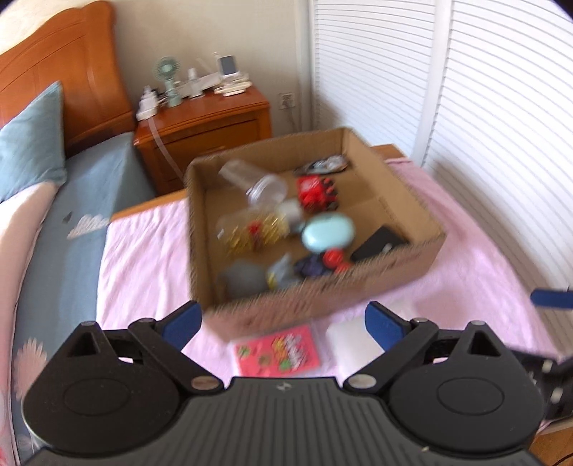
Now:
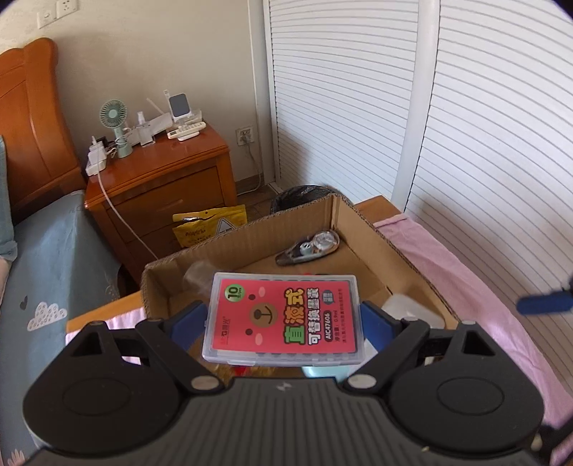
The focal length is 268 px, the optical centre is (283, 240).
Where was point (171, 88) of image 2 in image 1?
[220, 50]
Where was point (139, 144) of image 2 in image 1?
[188, 97]
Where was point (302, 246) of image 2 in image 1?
[317, 163]
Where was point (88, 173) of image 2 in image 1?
[139, 118]
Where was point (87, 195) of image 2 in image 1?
[137, 135]
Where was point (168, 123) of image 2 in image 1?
[216, 81]
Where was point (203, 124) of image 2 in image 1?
[248, 84]
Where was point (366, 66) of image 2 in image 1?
[395, 42]
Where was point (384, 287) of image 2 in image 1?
[378, 198]
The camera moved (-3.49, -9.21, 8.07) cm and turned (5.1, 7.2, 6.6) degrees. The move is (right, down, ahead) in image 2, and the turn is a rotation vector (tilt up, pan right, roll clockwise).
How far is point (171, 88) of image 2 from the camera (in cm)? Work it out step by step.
In image 1: (220, 50)
Lens distortion: too large to triangulate
Depth ≈ 86.9 cm
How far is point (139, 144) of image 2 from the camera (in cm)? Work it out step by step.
In image 1: (188, 97)
Lens distortion: too large to triangulate
Depth ≈ 82.1 cm
